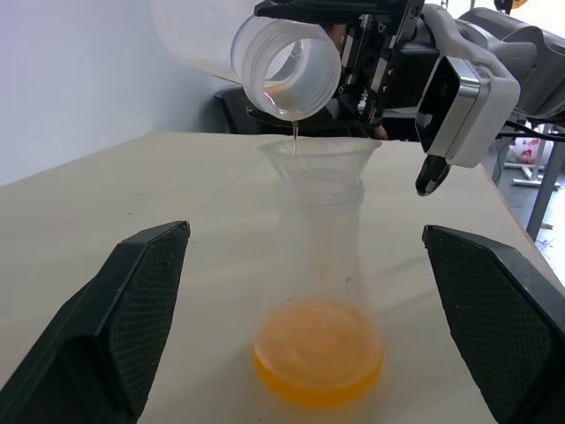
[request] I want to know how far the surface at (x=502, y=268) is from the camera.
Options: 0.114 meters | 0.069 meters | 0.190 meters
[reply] 0.069 meters
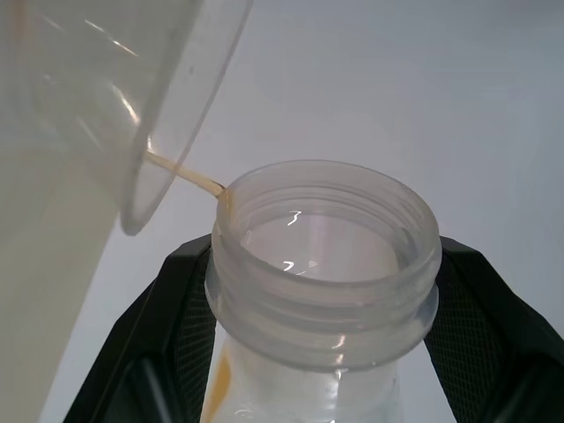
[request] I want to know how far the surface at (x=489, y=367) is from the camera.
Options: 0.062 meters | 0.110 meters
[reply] 0.062 meters
